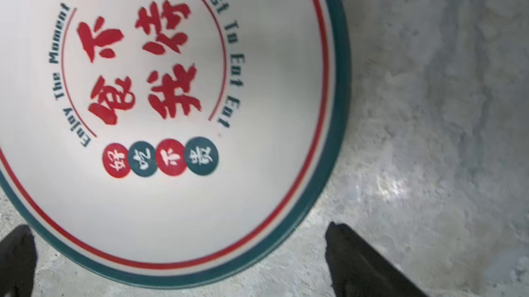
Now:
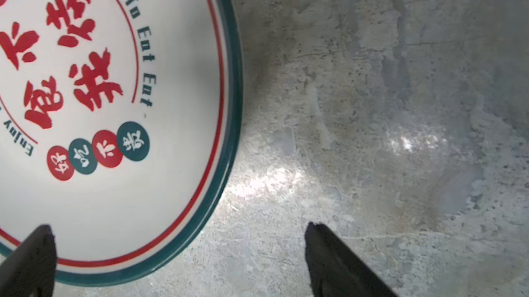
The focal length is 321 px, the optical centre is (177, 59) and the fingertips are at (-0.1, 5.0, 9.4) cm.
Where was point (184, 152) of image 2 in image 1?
[255, 178]
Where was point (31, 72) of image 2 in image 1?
[106, 68]
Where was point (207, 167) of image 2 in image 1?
[284, 198]
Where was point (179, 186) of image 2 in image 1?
[242, 209]
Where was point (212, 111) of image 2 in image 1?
[300, 147]
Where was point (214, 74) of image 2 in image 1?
[311, 112]
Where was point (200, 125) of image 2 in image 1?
[280, 157]
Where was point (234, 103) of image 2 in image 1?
[331, 145]
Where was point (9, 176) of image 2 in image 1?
[57, 162]
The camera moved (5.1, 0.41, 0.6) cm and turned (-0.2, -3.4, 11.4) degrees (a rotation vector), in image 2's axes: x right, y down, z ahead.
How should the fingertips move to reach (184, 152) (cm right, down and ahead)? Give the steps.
Match in image 1: (255, 178)
Lens distortion: small
Corrected for the turn = (255, 178) rotated by (0.2, 3.4, -11.4) degrees = (298, 159)
Disparity in x = 298 - 184 = 114 px
Pixels from centre = 298 - 177 = 121 px
Depth = (focal length × move right - pixels from centre × move ahead) / disparity = (321 × 5.1 - 121 × 0.6) / 114 = (1637.1 - 72.6) / 114 = 1564.5 / 114 = 13.7 cm
Right of the camera ≈ 0.3 cm
Down from the camera ≈ 3.7 cm
Offset = (right, down, depth) - fingertips = (0.3, 3.7, 13.7) - (-0.1, 5.0, 9.4) = (0.4, -1.3, 4.3) cm
Between the fingers? no
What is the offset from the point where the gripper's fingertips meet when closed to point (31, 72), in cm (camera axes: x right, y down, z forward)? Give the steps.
Match in image 1: (106, 68)
Lens distortion: small
Corrected for the turn = (106, 68) rotated by (0.2, 3.4, -11.4) degrees = (129, 79)
Disparity in x = 129 - 31 = 98 px
Pixels from centre = 129 - 177 = -48 px
Depth = (focal length × move right - pixels from centre × move ahead) / disparity = (321 × 5.1 - (-48) × 0.6) / 98 = (1637.1 - (-28.8)) / 98 = 1665.9 / 98 = 17.0 cm
Right of the camera = (x - centre x) × depth / focal length = (31 - 177) × 17.0 / 321 = -7.7 cm
Down from the camera = (y - centre y) × depth / focal length = (72 - 59) × 17.0 / 321 = 0.7 cm
Offset = (right, down, depth) - fingertips = (-7.7, 0.7, 17.0) - (-0.1, 5.0, 9.4) = (-7.6, -4.3, 7.6) cm
Between the fingers? no
